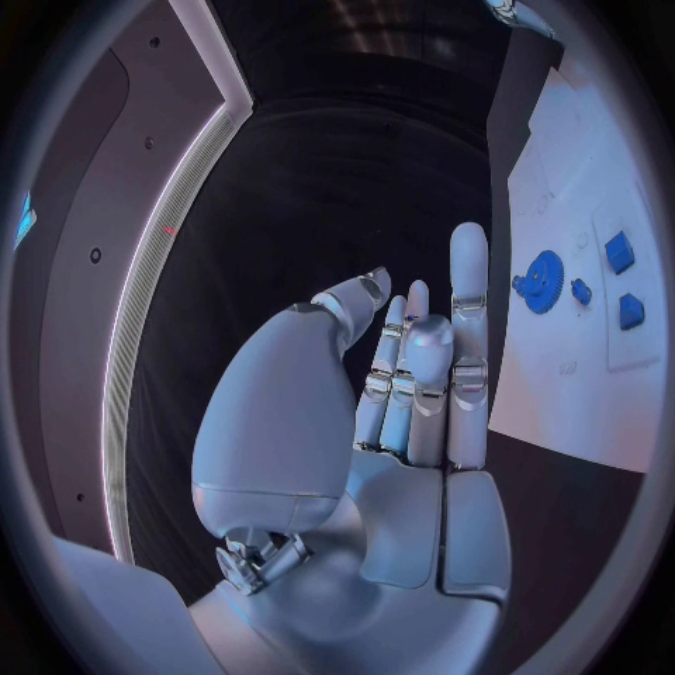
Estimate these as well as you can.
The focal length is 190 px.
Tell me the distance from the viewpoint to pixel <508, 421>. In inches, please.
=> 7 in
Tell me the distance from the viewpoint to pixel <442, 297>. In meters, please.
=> 0.53 m
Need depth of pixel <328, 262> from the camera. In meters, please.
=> 0.64 m
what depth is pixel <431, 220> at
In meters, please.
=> 0.57 m
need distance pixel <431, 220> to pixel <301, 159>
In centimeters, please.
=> 63 cm
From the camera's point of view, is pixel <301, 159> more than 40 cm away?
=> yes
